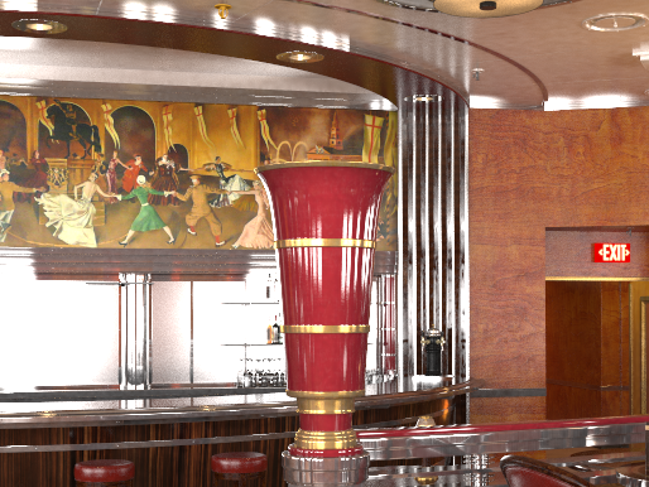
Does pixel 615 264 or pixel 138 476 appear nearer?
pixel 138 476

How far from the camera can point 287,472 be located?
2.98m

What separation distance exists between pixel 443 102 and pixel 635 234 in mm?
2602

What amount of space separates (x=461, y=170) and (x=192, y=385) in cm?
318

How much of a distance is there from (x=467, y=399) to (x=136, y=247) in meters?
3.32

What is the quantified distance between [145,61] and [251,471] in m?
4.33

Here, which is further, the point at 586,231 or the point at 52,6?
the point at 586,231

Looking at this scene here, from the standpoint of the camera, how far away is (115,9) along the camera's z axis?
7.37m

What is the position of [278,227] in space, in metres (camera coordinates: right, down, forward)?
(-0.12, -0.04, 3.00)

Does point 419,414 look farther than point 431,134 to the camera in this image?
No

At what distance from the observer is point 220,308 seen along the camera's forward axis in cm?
1039

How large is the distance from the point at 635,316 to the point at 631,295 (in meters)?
0.23

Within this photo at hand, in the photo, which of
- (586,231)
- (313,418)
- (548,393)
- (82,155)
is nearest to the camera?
(313,418)

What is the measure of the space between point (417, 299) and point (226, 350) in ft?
6.01

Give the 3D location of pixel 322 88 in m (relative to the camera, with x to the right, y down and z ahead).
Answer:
(-0.01, -1.42, 10.44)

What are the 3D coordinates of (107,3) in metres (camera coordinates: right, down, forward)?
(-1.37, -1.52, 7.23)

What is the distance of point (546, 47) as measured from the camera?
834 cm

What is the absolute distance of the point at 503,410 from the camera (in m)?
10.4

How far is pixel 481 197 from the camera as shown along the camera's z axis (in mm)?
10451

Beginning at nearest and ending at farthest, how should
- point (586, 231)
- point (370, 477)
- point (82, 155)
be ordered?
point (370, 477) < point (82, 155) < point (586, 231)

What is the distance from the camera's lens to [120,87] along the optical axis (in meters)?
10.1

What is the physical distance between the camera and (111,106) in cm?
1011

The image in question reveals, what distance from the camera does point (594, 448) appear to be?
13.3m
